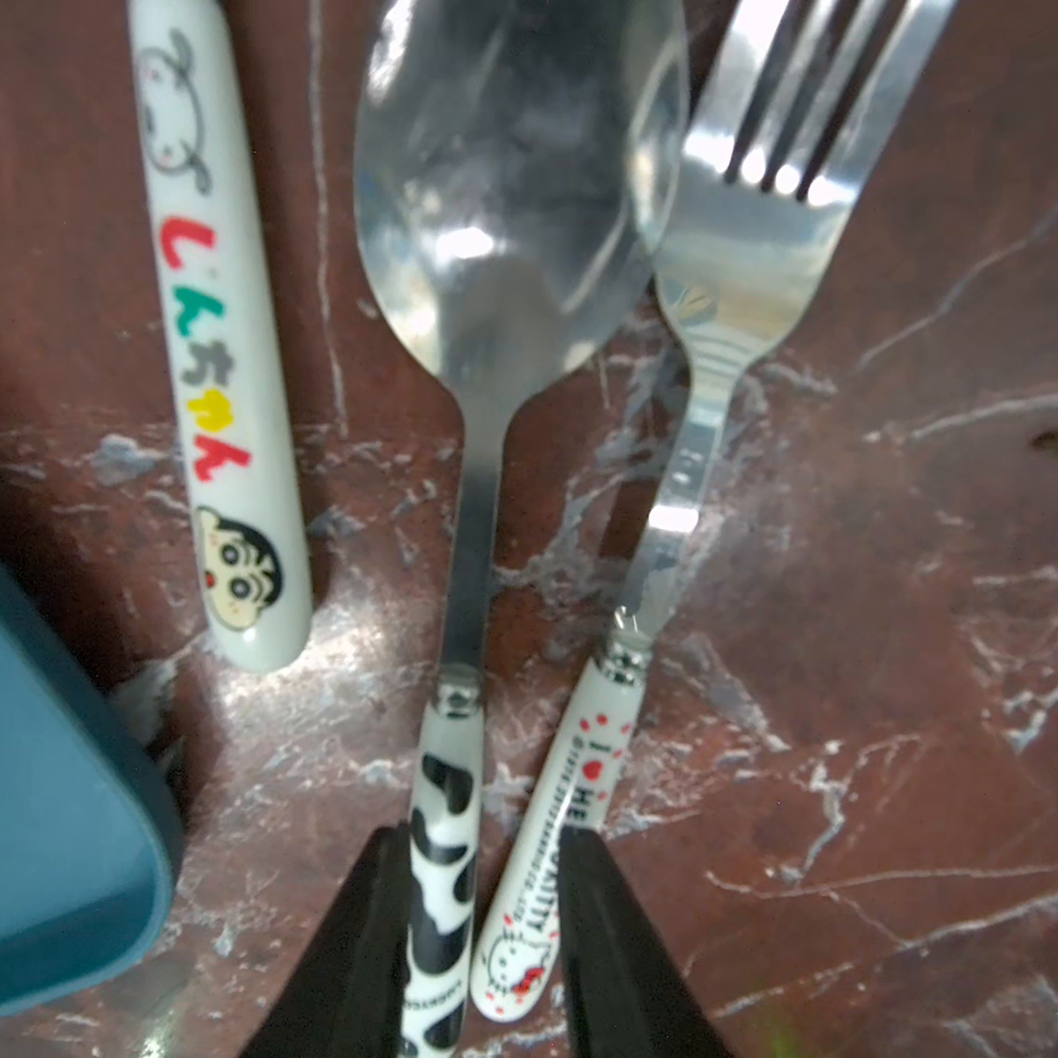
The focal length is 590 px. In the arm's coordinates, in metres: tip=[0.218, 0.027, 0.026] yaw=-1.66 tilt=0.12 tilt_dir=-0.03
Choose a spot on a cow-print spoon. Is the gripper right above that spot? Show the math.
Cow-print spoon: pixel (499, 229)
Going straight down, the gripper lands at: (486, 815)
Gap right in the picture: about 0.000 m
Gap up in the picture: about 0.087 m
Picture right, in the arm's axes = (cos(yaw), sin(yaw)) = (cos(-1.66), sin(-1.66)) = (-0.089, -0.996)
Picture up, in the arm's axes = (-sin(yaw), cos(yaw)) = (0.996, -0.089)
Move = gap right * picture right + gap up * picture up = 0.000 * (-0.089, -0.996) + 0.087 * (0.996, -0.089) = (0.087, -0.008) m
Target = tip + move = (0.218, 0.027) + (0.087, -0.008) = (0.305, 0.019) m
Length of the move = sqrt(0.087^2 + (-0.008)^2) = 0.087 m
Lined up (within 0.02 m)? 0.087 >= 0.02, so no
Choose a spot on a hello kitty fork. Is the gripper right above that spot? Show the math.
Hello kitty fork: pixel (737, 274)
Going straight down, the gripper lands at: (486, 815)
Gap right in the picture: about 0.032 m
Gap up in the picture: about 0.082 m
Picture right, in the arm's axes = (cos(yaw), sin(yaw)) = (cos(-1.66), sin(-1.66)) = (-0.089, -0.996)
Picture up, in the arm's axes = (-sin(yaw), cos(yaw)) = (0.996, -0.089)
Move = gap right * picture right + gap up * picture up = 0.032 * (-0.089, -0.996) + 0.082 * (0.996, -0.089) = (0.079, -0.039) m
Target = tip + move = (0.218, 0.027) + (0.079, -0.039) = (0.297, -0.012) m
Length of the move = sqrt(0.079^2 + (-0.039)^2) = 0.088 m
Lined up (within 0.02 m)? 0.088 >= 0.02, so no
